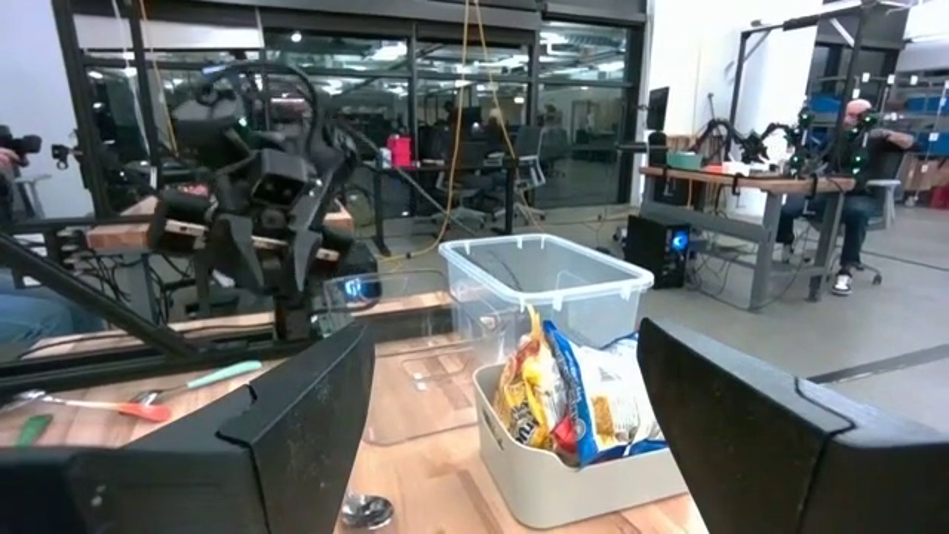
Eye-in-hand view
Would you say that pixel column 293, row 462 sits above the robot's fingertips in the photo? No.
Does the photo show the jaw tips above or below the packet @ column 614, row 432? Above.
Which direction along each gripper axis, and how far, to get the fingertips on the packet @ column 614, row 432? Right by 9.8 cm; down by 19.6 cm; forward by 20.4 cm.
